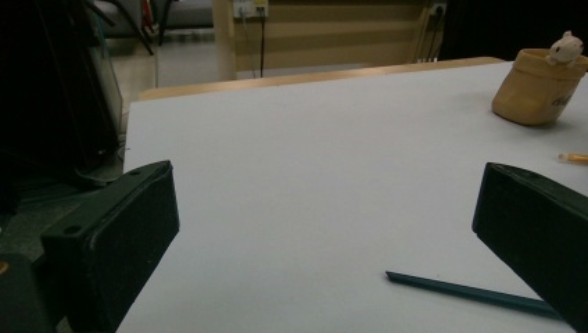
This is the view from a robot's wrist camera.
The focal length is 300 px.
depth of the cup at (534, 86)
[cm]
about 35.0cm
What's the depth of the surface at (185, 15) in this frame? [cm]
about 313.2cm
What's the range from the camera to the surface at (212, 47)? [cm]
about 319.9cm
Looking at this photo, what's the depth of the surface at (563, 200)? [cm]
about 7.1cm
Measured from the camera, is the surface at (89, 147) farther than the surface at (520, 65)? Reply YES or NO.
YES
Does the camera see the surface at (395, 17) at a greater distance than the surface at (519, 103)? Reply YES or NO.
YES
